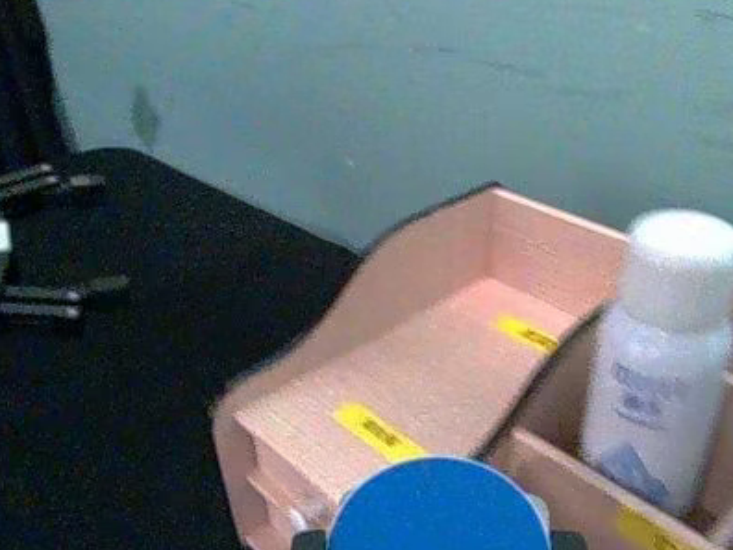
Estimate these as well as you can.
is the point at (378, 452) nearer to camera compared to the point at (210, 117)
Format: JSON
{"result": true}
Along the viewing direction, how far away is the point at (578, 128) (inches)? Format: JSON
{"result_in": 16.9}
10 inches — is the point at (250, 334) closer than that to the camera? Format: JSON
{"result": false}
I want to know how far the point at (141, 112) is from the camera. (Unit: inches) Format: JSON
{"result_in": 33.0}
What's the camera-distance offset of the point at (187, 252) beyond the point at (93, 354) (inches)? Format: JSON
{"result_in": 5.1}
